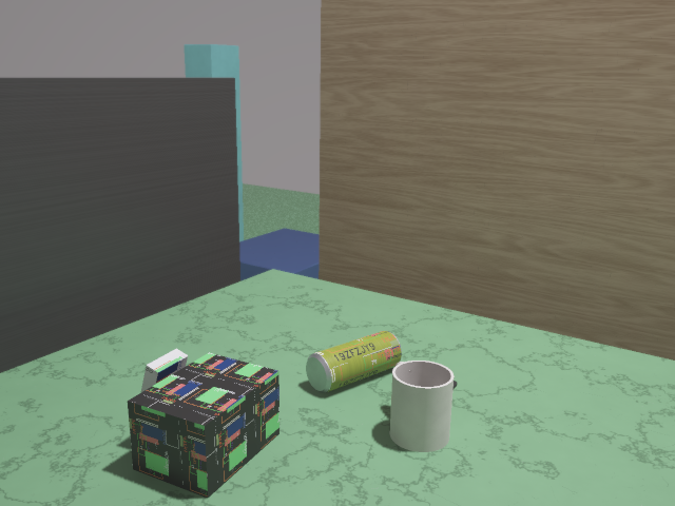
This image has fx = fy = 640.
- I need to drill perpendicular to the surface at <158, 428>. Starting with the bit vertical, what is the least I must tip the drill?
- 90°.
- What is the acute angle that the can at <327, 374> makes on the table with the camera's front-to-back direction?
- 51°.
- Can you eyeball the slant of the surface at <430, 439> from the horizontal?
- 90°.
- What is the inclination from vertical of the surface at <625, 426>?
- 90°.
